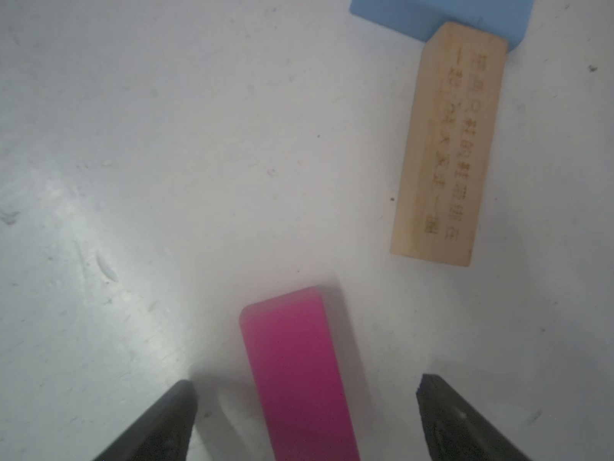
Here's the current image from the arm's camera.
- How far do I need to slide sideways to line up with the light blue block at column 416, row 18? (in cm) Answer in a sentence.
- For the fingers to line up with the light blue block at column 416, row 18, the hand should shift 4.3 cm to the right.
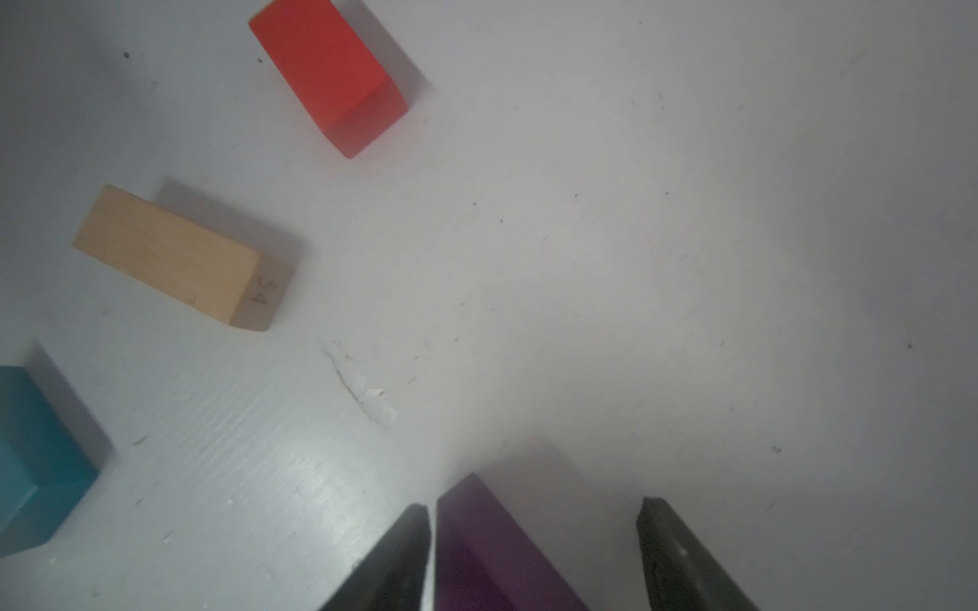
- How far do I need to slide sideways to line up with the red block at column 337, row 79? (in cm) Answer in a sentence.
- For the fingers to line up with the red block at column 337, row 79, the hand should shift 5.8 cm to the left.
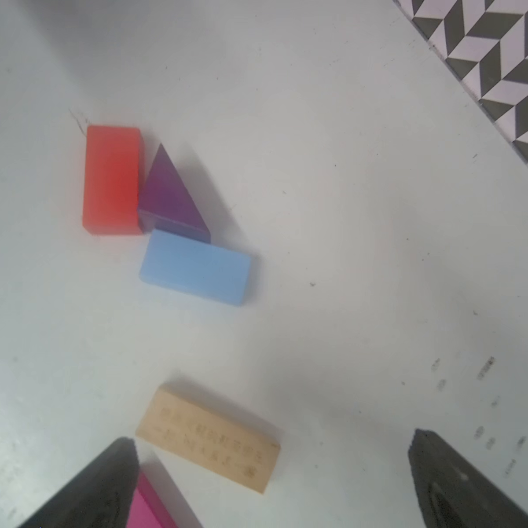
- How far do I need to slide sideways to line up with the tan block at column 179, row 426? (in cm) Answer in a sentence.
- For the fingers to line up with the tan block at column 179, row 426, the hand should shift 3.5 cm to the left.
